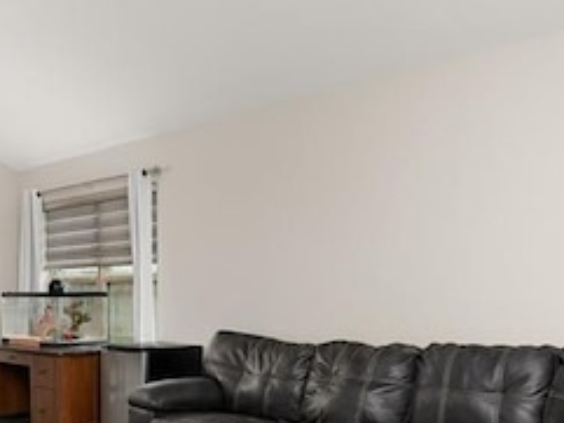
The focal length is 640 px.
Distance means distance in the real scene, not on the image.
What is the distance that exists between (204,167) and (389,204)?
1596mm

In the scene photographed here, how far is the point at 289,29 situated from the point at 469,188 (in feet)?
4.42

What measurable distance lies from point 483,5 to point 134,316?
331cm

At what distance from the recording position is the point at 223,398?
378cm

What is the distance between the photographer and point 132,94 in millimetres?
4807

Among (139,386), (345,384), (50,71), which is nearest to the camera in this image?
(345,384)

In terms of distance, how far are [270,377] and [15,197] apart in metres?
4.07

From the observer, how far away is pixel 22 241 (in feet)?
20.5

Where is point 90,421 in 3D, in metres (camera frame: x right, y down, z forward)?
(-1.46, 1.60, 4.56)

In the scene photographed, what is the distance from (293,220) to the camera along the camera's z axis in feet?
13.9

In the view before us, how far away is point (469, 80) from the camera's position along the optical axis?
11.8 feet

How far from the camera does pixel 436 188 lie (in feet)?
11.9

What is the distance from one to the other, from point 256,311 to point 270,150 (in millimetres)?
1097

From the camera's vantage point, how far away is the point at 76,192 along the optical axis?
582 cm

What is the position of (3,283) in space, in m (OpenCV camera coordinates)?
(-2.81, 0.74, 6.21)

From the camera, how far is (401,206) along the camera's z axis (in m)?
3.75

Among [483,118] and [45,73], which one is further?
[45,73]

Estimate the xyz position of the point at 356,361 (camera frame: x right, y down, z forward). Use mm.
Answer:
(391, 806, 3336)

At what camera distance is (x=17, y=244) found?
6.36 meters

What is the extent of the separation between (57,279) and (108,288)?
2.44 ft

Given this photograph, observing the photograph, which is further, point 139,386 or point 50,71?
point 50,71

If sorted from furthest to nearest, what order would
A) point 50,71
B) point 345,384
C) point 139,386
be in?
point 50,71, point 139,386, point 345,384
